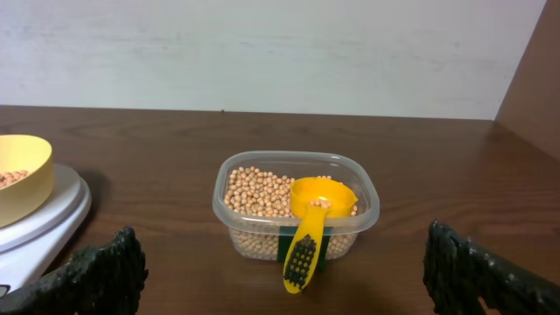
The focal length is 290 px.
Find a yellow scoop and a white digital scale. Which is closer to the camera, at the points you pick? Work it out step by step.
Yellow scoop: at (311, 188), depth: about 30.6 cm
White digital scale: at (33, 237), depth: about 26.5 cm
Depths: 26.5 < 30.6
Answer: white digital scale
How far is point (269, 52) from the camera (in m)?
0.556
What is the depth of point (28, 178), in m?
0.254
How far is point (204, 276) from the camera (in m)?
0.271
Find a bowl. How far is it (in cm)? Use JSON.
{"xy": [26, 150], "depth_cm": 30.8}
